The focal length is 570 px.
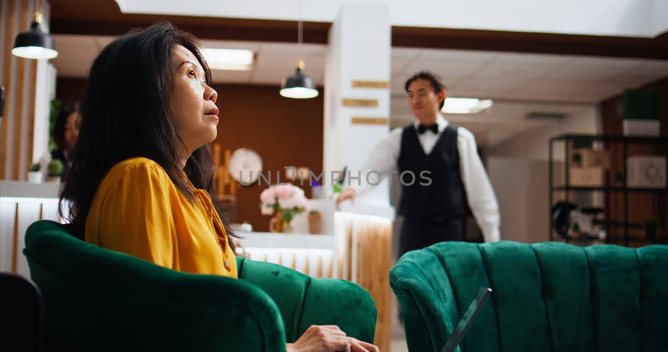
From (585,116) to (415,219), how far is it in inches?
292

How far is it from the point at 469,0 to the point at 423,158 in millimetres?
3996

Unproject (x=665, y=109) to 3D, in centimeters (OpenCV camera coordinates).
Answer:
(410, -82, 707)

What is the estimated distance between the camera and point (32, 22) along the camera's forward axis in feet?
12.9

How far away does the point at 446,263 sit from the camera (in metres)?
1.60

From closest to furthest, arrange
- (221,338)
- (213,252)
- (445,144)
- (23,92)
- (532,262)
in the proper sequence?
(221,338), (213,252), (532,262), (445,144), (23,92)

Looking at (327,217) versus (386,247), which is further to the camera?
(327,217)

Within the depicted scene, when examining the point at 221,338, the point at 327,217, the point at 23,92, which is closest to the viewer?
the point at 221,338

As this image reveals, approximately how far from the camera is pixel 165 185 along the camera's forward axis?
96 centimetres

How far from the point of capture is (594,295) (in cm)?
166

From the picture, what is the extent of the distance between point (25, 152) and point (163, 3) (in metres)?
1.83

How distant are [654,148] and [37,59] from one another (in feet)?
22.6

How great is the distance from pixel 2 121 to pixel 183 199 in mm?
4511

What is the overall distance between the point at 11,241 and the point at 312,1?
3.75 m

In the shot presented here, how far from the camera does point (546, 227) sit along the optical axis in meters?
9.95

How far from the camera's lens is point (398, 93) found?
7.80 metres

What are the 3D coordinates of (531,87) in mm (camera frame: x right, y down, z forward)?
(2646, -1188, 7660)

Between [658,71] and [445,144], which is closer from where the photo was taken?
[445,144]

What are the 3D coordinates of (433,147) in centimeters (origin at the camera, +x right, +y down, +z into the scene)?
(36, -10, 208)

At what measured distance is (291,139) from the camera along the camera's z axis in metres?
8.32

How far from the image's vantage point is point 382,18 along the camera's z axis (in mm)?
5023

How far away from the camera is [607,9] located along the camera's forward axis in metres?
5.73

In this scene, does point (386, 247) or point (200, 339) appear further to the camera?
point (386, 247)
